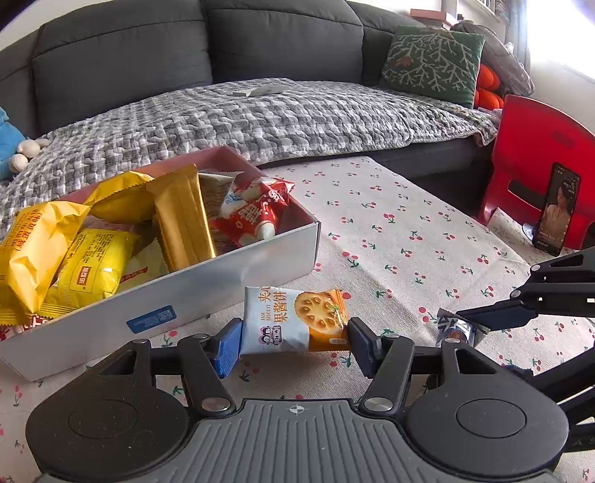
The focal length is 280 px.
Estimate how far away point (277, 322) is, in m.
0.141
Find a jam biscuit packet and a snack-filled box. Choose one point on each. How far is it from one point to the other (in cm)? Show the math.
Jam biscuit packet: pixel (293, 321), depth: about 14.2 cm
Snack-filled box: pixel (260, 267), depth: about 18.2 cm
Difference in the image plane: about 3.5 cm
Depth difference = 18.2 - 14.2 = 4.0 cm
Straight-line distance = sqrt(difference in the image plane^2 + depth difference^2) = sqrt(3.5^2 + 4.0^2) = 5.3 cm
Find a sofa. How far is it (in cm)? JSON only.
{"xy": [260, 44], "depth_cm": 68.1}
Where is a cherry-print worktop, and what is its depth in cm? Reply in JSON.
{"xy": [409, 230], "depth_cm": 26.9}
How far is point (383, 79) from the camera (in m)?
0.891
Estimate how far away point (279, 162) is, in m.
0.384
